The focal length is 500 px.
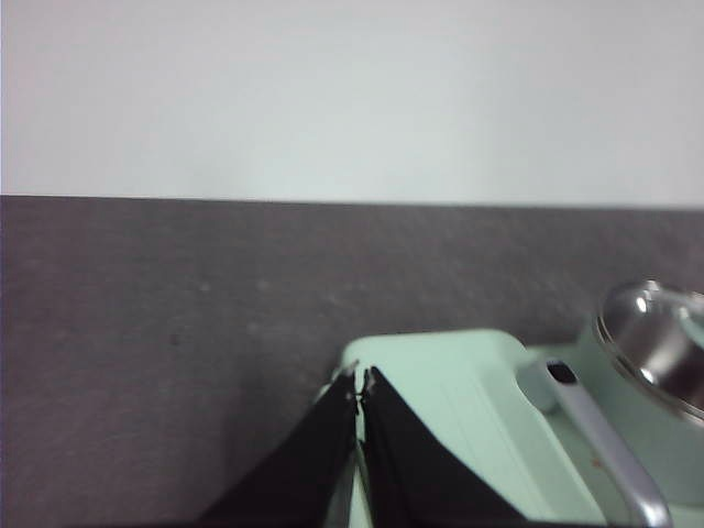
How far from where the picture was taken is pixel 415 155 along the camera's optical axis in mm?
758

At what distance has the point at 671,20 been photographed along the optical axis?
2.391 ft

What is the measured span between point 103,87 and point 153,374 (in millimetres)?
362

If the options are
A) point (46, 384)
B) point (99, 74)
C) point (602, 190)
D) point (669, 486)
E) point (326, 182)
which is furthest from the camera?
point (602, 190)

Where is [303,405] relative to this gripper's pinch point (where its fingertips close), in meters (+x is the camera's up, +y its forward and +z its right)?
(-0.102, 0.324, -0.052)

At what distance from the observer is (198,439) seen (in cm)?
41.2

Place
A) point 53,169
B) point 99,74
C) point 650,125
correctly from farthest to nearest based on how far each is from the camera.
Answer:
point 650,125 → point 53,169 → point 99,74

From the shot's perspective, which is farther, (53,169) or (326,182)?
(326,182)

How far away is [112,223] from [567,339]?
575 mm

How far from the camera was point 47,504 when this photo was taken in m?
0.352

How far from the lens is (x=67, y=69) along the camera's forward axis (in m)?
0.579

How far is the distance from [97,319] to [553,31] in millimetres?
679

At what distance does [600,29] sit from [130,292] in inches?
27.96

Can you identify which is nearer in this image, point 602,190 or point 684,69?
point 684,69

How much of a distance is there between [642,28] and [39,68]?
0.801 metres

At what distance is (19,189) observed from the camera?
25.40 inches

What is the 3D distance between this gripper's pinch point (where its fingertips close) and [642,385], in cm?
29.2

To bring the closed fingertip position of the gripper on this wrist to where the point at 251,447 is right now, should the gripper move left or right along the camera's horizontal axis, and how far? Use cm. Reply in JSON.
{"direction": "left", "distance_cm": 9.0}

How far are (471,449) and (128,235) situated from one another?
482 millimetres

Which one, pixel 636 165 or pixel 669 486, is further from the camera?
pixel 636 165

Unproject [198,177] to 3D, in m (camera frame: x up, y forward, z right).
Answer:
(0.121, 0.696, -0.225)

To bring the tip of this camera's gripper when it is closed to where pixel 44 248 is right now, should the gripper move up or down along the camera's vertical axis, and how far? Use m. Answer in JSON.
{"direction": "up", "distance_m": 0.046}

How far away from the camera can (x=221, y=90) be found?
2.077 feet

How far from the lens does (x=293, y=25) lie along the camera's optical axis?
60.9cm

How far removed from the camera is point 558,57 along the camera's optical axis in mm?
721

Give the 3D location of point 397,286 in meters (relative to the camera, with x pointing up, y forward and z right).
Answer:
(-0.027, 0.623, 0.047)

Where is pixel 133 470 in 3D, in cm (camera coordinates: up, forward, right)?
(-15.7, 38.3, -17.3)
